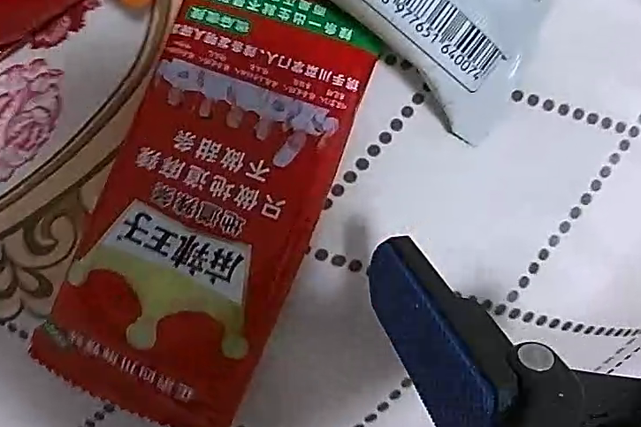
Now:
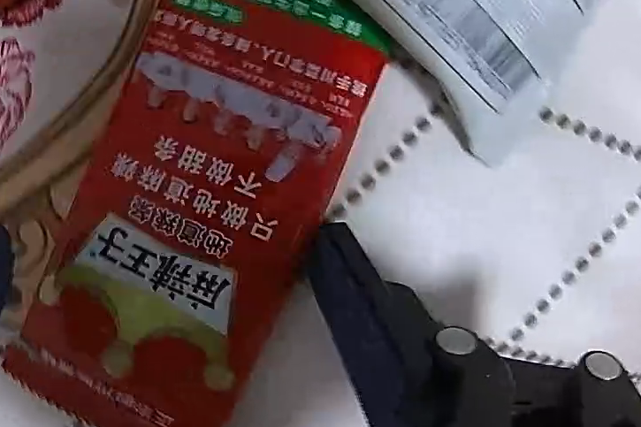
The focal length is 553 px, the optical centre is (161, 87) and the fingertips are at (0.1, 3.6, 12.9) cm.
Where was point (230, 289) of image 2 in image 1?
[244, 264]
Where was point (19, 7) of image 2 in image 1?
[46, 31]
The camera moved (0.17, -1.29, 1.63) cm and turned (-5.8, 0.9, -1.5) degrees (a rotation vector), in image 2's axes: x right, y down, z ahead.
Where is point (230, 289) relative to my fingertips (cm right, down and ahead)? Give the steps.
Same point in image 1: (244, 264)
Lens distortion: small
Corrected for the turn = (244, 264) rotated by (5.8, -0.9, 1.5) degrees = (229, 206)
Shift in y = 206 - 289 = -83 px
Pixels from centre = 206 - 87 = 119 px
Depth = (focal length * move down - pixels from centre * move ahead) / shift = (553 * (-1.29) - 119 * 1.63) / (-83) = (-713.37 - 193.97) / (-83) = -907.34 / (-83) = 10.9 cm
Right of the camera ≈ 1.4 cm
Down from the camera ≈ 4.2 cm
Offset = (right, down, depth) - fingertips = (1.4, 4.2, 10.9) - (0.1, 3.6, 12.9) = (1.3, 0.6, -2.0) cm
Is that point where the fingertips would close? yes
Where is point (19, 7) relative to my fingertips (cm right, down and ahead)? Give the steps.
Same point in image 1: (46, 31)
Lens distortion: small
Corrected for the turn = (46, 31) rotated by (5.8, -0.9, 1.5) degrees = (37, -30)
Shift in y = -30 - 7 = -37 px
Pixels from centre = -30 - 87 = -117 px
Depth = (focal length * move down - pixels from centre * move ahead) / shift = (553 * (-1.29) - (-117) * 1.63) / (-37) = (-713.37 - (-190.71)) / (-37) = -522.66 / (-37) = 14.1 cm
Right of the camera = (x - centre x) * depth / focal length = (19 - 161) * 14.1 / 553 = -3.6 cm
Down from the camera = (y - centre y) * depth / focal length = (7 - 87) * 14.1 / 553 = -2.0 cm
Offset = (right, down, depth) - fingertips = (-3.6, -2.0, 14.1) - (0.1, 3.6, 12.9) = (-3.7, -5.6, 1.2) cm
Is that point where the fingertips would close? no
